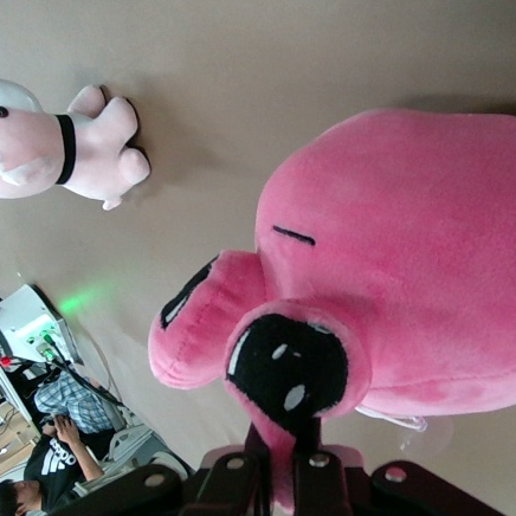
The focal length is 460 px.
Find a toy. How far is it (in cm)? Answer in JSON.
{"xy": [458, 269], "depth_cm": 16.3}
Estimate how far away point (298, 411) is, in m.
0.124
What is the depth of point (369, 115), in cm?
20.9
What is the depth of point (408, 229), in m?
0.167
